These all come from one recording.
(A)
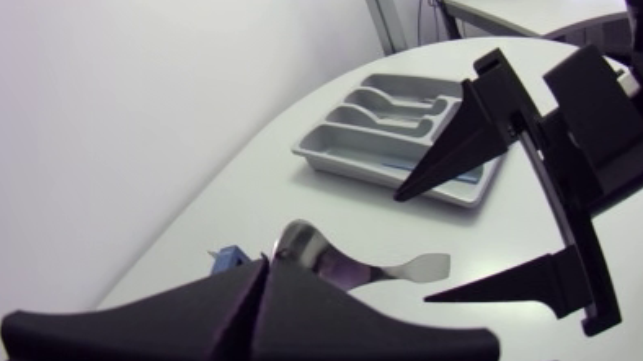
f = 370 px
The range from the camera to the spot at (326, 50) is 111.4 cm.
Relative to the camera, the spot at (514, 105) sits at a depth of 16.8 cm.
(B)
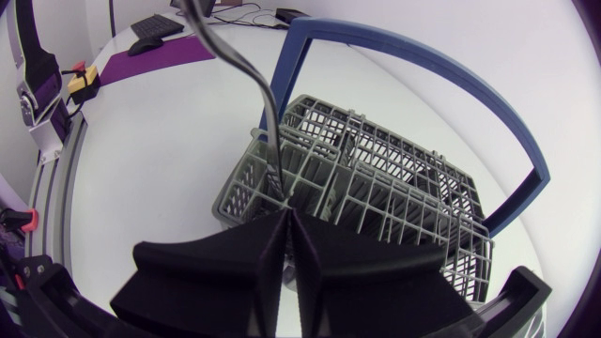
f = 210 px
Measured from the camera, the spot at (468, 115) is 46.5 cm away.
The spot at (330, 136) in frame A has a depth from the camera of 71.6 cm.
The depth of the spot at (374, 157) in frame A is 66.2 cm.
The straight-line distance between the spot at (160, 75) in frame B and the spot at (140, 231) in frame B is 37.9 cm.
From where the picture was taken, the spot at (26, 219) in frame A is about 51.7 cm away.
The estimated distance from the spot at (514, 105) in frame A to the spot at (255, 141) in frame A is 76.9 cm.
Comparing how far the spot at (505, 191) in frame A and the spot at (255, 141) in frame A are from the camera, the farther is the spot at (255, 141) in frame A.
